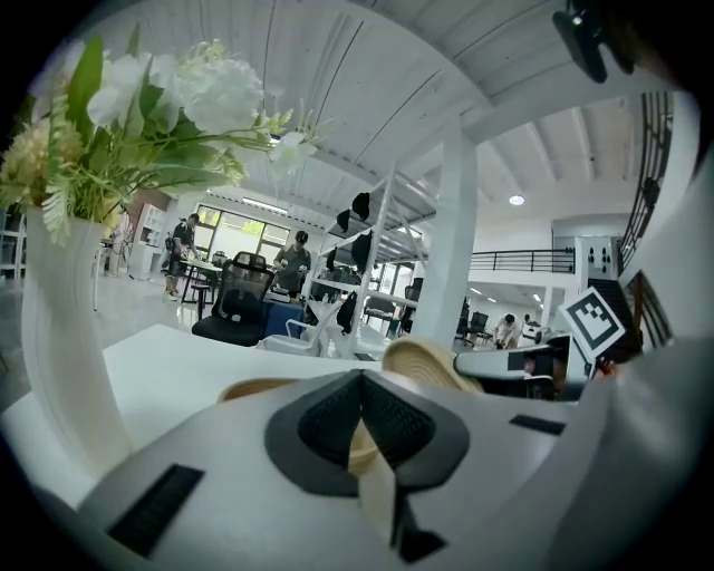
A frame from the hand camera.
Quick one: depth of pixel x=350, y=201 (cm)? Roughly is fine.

359 centimetres

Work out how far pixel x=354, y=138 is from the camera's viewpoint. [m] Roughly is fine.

1.80 metres

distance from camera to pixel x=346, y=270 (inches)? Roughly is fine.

84 inches

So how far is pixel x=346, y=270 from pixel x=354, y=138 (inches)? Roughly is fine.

70 inches

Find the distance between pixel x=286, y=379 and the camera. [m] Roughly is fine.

0.22 metres

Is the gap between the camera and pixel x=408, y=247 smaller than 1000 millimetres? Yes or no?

no

